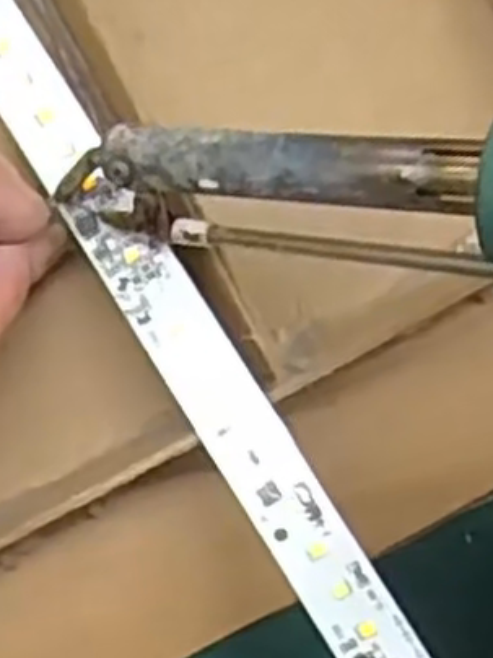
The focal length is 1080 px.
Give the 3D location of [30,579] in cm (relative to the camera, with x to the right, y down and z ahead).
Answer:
(-5.6, 6.5, 27.3)

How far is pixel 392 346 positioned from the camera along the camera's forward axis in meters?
0.295

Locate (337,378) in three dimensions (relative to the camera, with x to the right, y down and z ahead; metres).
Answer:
(0.024, 0.014, 0.293)

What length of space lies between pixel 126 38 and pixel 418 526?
0.150m

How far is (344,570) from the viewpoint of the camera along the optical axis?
240mm

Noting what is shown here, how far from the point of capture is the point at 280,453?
0.807 ft

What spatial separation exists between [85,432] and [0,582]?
0.148 feet

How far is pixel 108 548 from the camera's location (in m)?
0.278

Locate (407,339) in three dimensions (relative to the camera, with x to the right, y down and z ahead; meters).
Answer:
(0.042, 0.003, 0.296)

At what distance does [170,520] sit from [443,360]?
0.084 m

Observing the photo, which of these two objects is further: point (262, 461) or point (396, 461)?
point (396, 461)

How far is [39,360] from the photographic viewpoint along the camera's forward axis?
0.279 m

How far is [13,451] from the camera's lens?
0.277 m

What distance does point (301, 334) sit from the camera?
0.952ft

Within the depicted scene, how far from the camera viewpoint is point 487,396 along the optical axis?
0.978ft

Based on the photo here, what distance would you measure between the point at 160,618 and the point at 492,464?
9.8 cm

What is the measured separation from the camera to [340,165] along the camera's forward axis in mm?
202

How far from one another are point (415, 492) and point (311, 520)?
62mm

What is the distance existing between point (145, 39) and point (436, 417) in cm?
12.5

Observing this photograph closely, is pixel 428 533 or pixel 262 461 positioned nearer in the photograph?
pixel 262 461
